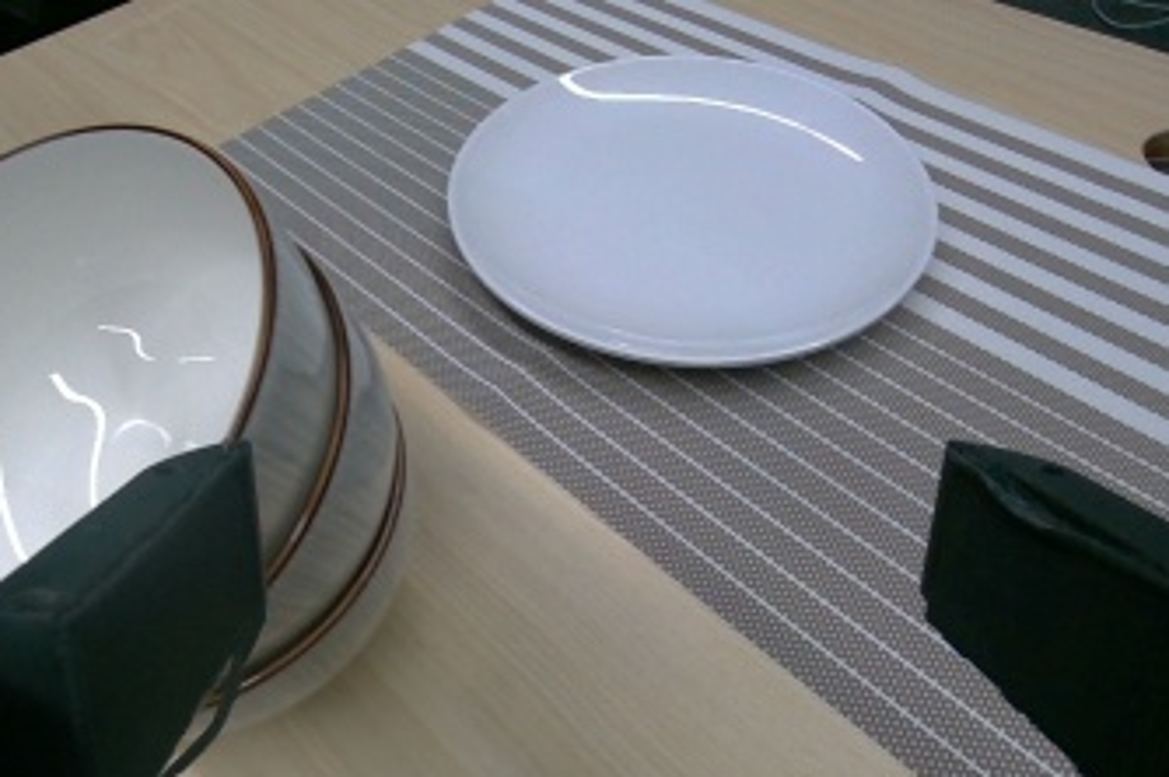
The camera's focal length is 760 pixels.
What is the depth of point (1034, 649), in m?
0.076
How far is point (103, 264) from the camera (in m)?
0.173
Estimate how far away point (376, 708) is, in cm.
21.9
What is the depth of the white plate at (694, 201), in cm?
30.7
